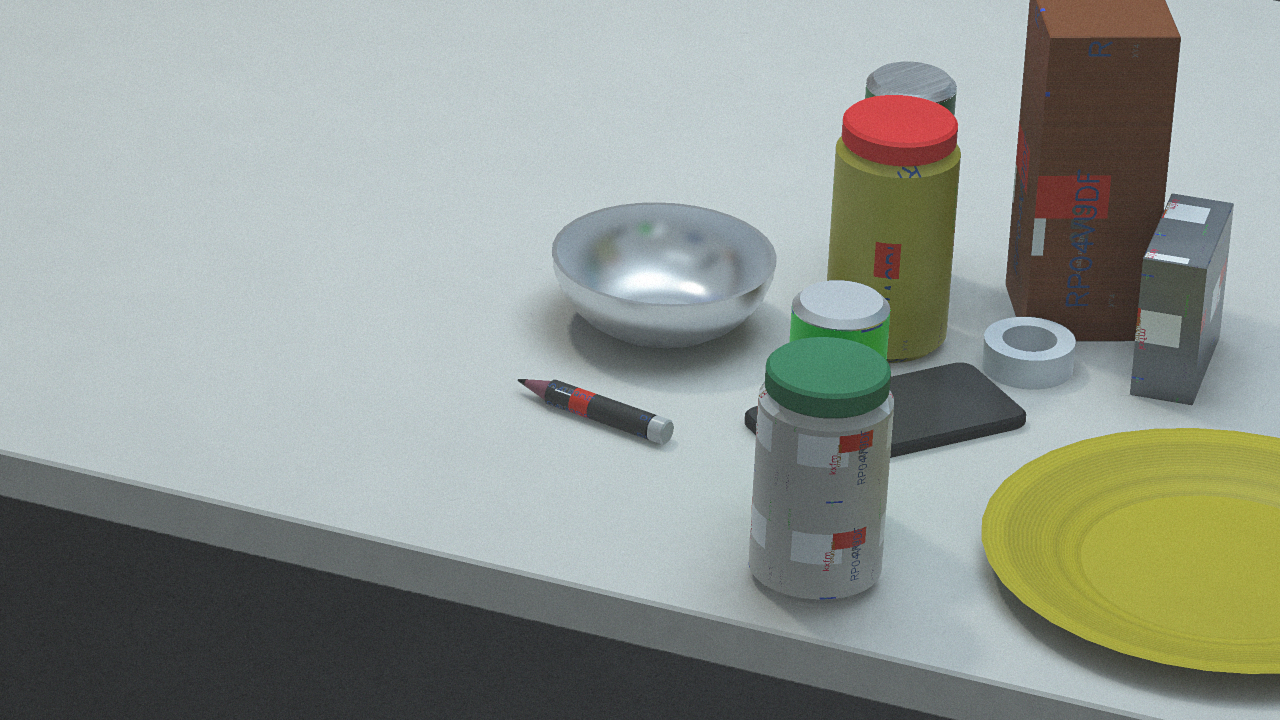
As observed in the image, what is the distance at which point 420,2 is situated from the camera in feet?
11.62

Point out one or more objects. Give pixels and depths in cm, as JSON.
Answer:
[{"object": "bowl", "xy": [663, 272], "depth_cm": 319.8}, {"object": "box", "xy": [1091, 161], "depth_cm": 311.0}]

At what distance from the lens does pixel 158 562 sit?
4094mm

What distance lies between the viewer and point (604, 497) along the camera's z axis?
298.4cm

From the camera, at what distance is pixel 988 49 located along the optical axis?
3514 mm

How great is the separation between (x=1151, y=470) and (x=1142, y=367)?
0.10 metres

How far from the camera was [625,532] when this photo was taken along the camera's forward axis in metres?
2.95

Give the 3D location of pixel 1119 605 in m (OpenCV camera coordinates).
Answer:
(0.257, 0.132, 2.898)

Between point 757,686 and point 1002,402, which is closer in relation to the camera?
point 1002,402

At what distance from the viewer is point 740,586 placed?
2.91 metres

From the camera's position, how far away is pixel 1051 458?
118.58 inches

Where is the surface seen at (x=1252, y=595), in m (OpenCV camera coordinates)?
(0.330, 0.127, 2.913)

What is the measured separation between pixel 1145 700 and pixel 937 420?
0.29 m

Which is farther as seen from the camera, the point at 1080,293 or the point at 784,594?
the point at 1080,293

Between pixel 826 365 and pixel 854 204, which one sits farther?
pixel 854 204

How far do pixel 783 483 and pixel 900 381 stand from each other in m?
0.25

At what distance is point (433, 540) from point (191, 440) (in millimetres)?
171

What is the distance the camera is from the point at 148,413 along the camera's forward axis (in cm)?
304.5
